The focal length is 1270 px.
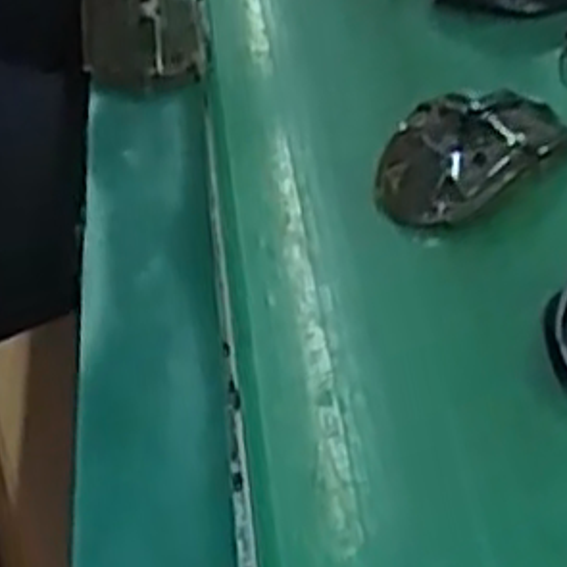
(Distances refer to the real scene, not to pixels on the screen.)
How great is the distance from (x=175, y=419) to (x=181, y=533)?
5.2 cm

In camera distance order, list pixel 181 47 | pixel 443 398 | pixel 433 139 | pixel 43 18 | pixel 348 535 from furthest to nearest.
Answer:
pixel 43 18 → pixel 181 47 → pixel 433 139 → pixel 443 398 → pixel 348 535

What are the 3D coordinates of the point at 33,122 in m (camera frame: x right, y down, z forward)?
(-0.220, -0.142, 1.124)

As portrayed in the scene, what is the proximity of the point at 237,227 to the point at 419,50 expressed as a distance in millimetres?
202

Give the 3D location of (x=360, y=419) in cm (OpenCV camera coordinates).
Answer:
(2.6, 4.6, 42.9)

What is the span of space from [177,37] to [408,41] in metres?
0.130

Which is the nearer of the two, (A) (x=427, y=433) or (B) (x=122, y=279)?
(A) (x=427, y=433)

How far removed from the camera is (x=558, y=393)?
44.3 cm

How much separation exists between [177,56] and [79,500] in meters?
0.270

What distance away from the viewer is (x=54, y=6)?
1.076 metres

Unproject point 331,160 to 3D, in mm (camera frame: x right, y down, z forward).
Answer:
(21, -55, 568)

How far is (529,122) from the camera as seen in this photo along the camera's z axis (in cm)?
54.9

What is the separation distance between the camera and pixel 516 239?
0.525 meters

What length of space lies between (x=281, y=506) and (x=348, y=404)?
53mm

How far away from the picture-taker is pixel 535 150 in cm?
52.8

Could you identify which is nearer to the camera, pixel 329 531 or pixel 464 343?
pixel 329 531

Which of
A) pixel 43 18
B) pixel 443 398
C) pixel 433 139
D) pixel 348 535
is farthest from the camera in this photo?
pixel 43 18

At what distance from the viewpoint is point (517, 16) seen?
2.195ft

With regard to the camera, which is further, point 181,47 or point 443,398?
point 181,47

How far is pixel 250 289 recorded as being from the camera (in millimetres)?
479

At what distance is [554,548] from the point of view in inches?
15.32

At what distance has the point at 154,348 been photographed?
1.462 ft

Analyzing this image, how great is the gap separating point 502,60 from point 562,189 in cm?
12.0
